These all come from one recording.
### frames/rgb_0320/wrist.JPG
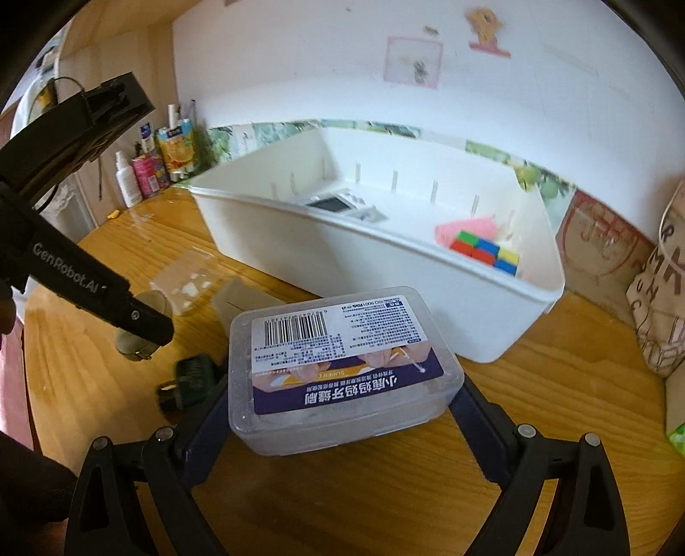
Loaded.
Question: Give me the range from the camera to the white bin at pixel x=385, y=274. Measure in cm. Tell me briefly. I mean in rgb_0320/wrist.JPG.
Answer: Depth: 15.5 cm.

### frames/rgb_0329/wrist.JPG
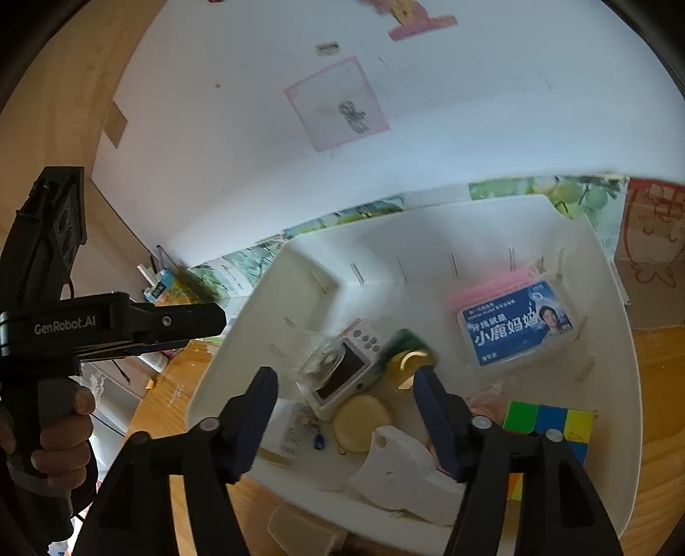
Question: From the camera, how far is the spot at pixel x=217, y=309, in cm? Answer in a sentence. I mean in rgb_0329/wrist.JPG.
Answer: I'd estimate 13.1 cm.

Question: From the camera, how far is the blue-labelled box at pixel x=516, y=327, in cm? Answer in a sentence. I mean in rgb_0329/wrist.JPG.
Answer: The camera is 15.9 cm from the blue-labelled box at pixel x=516, y=327.

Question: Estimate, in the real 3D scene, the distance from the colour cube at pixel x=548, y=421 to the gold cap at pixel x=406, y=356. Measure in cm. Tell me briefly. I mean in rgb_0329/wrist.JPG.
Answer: About 11.8 cm.

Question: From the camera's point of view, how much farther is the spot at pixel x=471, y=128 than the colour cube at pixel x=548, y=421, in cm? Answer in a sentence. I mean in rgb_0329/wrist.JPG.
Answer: The gap is 5.0 cm.

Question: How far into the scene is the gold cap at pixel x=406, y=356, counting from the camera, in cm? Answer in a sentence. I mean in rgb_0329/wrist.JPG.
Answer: I'd estimate 19.7 cm.

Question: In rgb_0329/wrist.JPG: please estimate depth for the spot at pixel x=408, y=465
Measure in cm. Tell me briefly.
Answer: 13.6 cm or so.

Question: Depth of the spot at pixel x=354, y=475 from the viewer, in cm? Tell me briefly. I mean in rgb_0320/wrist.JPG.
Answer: Depth: 12.6 cm.

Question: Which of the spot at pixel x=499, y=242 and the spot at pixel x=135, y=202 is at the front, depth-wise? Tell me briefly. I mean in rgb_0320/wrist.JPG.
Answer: Closer: the spot at pixel x=499, y=242

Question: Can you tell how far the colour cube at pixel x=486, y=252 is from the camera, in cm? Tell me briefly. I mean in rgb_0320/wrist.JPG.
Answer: Maybe 17.1 cm.

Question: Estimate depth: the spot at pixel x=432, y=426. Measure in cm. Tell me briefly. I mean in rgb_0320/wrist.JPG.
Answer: Somewhere near 14.4 cm.

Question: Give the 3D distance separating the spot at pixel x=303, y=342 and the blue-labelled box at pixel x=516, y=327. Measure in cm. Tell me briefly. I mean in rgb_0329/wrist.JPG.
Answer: roughly 22.4 cm

